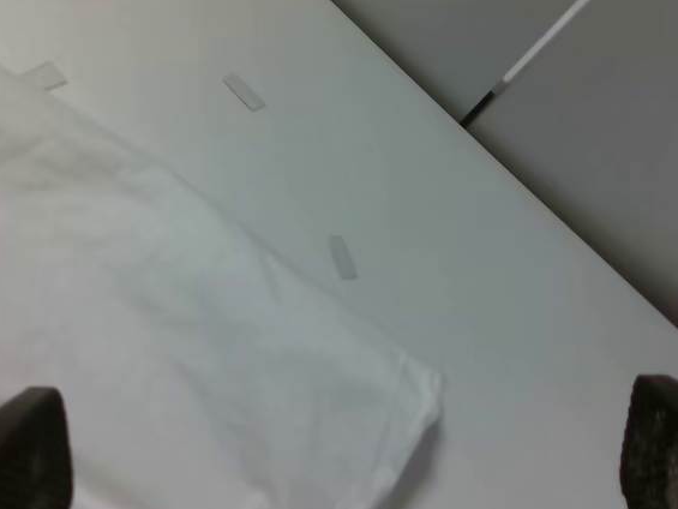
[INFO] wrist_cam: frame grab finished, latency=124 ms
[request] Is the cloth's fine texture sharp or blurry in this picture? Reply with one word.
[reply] Blurry
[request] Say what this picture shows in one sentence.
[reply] It shows a white cloth and some small grey strips on a pale surface, seen between two dark gripper tips.
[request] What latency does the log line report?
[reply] 124 ms
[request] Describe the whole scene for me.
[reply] A piece of white cloth lies on a pale, plain surface, with a few small grey strips near it. Past the edge of the surface is a darker grey area crossed by a thin line that is part white and part black. Dark gripper tips show at the lower left and lower right edges.
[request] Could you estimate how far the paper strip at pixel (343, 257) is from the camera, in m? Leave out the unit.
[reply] 0.466
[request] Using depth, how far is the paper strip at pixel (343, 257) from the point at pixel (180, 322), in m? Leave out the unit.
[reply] 0.117
